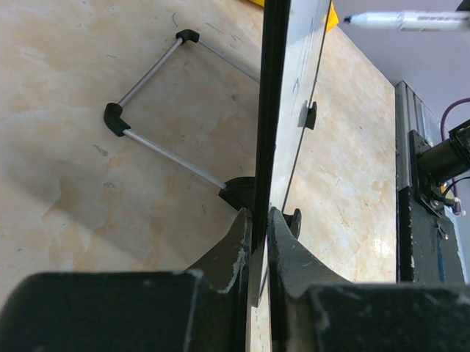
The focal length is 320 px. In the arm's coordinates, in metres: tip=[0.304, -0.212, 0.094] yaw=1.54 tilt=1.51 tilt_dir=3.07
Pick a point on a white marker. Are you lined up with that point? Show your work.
White marker: pixel (418, 21)
Spot straight below the gripper: (189, 270)
Gap right in the image: about 0.052 m
Gap up in the image: about 0.102 m
Image right, in the arm's axes = (cos(yaw), sin(yaw)) = (cos(1.54), sin(1.54)) = (0.031, 1.000)
Image up, in the arm's axes = (-sin(yaw), cos(yaw)) = (-1.000, 0.031)
Move = gap right * image right + gap up * image up = 0.052 * (0.031, 1.000) + 0.102 * (-1.000, 0.031) = (-0.100, 0.055) m
Target = tip + move = (0.304, -0.212) + (-0.100, 0.055) = (0.204, -0.157) m
Distance to move = sqrt((-0.100)^2 + 0.055^2) = 0.114 m
Lined up (within 0.02 m)? 0.114 >= 0.02, so no
